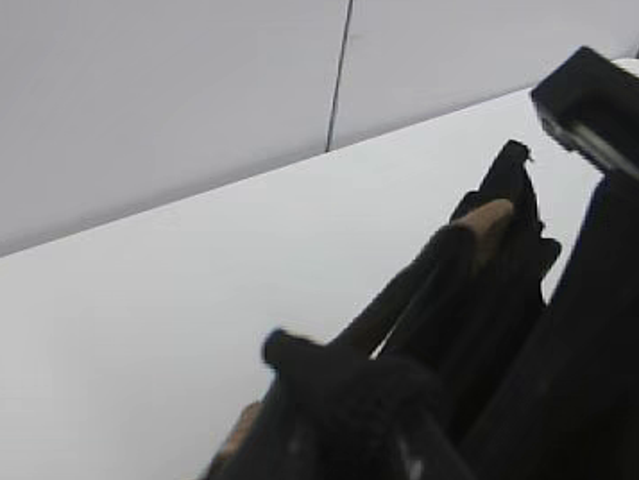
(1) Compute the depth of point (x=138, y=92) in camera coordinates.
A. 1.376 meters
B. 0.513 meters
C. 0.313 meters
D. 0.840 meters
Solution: B.
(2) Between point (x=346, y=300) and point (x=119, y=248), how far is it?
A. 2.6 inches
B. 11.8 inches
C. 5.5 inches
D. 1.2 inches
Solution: C.
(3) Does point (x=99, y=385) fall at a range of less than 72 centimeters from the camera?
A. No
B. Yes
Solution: B.
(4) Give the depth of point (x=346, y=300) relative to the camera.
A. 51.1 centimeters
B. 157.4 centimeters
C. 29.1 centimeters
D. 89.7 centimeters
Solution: A.
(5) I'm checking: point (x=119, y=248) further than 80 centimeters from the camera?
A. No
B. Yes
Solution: A.
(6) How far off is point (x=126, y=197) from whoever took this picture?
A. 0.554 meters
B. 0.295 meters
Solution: A.
